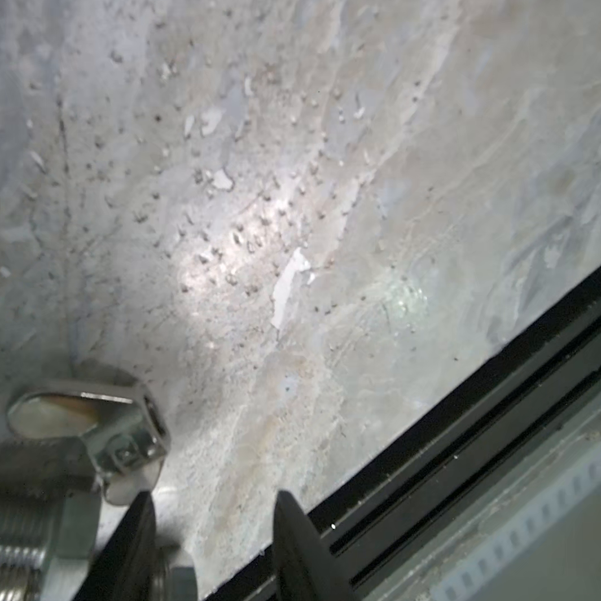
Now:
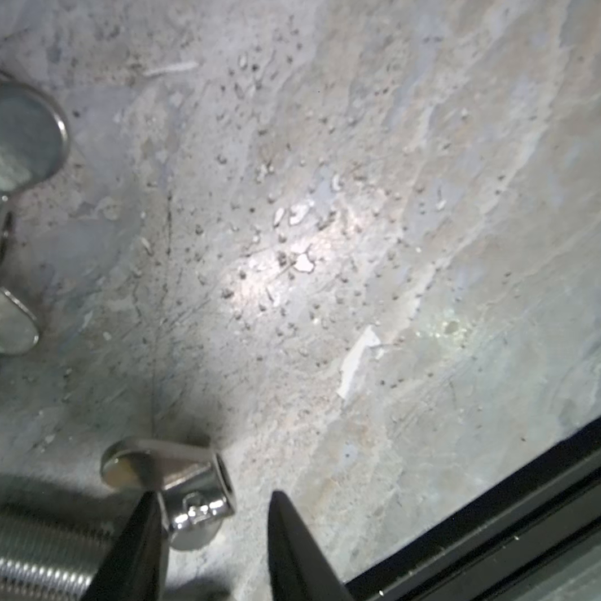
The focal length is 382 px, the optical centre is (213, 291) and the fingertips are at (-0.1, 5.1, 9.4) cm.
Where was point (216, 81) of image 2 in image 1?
out of view
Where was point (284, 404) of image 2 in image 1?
[217, 339]
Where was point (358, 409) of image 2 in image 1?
[294, 339]
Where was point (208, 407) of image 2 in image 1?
[133, 347]
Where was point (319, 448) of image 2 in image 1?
[258, 384]
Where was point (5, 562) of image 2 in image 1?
out of view
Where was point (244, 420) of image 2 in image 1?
[176, 359]
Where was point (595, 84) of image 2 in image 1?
out of view
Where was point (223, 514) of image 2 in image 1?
[156, 455]
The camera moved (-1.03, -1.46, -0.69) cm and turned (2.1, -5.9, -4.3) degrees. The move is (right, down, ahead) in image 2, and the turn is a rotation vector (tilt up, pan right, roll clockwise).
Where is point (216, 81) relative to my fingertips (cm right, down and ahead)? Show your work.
Same point in image 1: out of view, so can't triangulate
Estimated depth ≈ 8.3 cm
Right of the camera ≈ 0.1 cm
Down from the camera ≈ -4.3 cm
From the fingertips = (right, down, depth) - fingertips = (0.1, -4.3, 8.3) - (-0.1, 5.1, 9.4) = (0.2, -9.4, -1.1) cm
If I closed now, would that point be between the fingertips? no
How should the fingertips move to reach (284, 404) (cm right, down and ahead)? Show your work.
Same point in image 1: (217, 339)
Lens distortion: small, but non-square pixels can throw off triangulation
Estimated depth ≈ 11.4 cm
Right of the camera ≈ 2.1 cm
Down from the camera ≈ 3.2 cm
From the fingertips = (right, down, depth) - fingertips = (2.1, 3.2, 11.4) - (-0.1, 5.1, 9.4) = (2.2, -1.9, 2.0) cm
If I closed now, would that point be between the fingertips? no
